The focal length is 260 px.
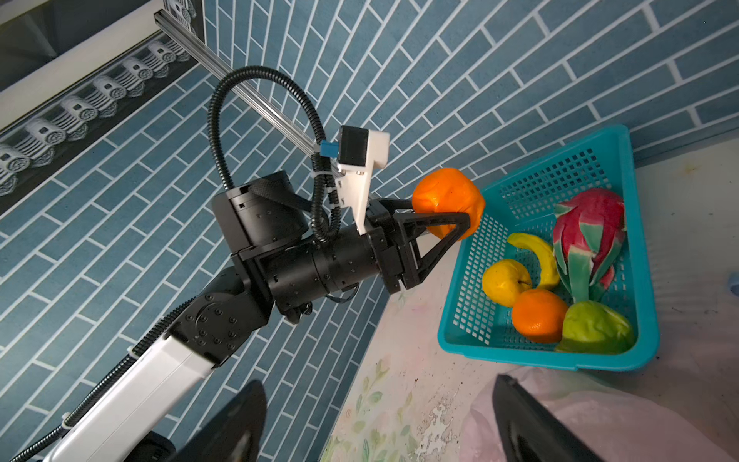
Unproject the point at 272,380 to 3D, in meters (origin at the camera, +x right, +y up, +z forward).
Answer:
(-0.280, -0.350, 0.701)

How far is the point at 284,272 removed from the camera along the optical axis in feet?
0.77

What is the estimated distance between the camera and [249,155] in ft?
2.52

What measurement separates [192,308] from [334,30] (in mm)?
562

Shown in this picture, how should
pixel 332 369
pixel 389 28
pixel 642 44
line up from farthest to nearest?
pixel 332 369 > pixel 389 28 > pixel 642 44

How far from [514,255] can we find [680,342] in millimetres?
263

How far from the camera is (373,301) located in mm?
901

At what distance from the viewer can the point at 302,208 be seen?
231mm

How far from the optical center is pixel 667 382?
28.1 centimetres

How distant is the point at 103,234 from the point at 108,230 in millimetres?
11

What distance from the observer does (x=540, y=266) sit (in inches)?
18.50

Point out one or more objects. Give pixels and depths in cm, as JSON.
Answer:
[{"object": "basket", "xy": [520, 356], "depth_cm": 31.6}]

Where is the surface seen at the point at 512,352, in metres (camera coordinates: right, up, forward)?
(0.172, -0.130, 0.328)

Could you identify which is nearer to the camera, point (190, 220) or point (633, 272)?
point (633, 272)

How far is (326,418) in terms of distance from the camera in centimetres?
75.8

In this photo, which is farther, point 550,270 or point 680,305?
point 550,270

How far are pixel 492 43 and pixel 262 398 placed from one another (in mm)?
546

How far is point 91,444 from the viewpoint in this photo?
8.63 inches
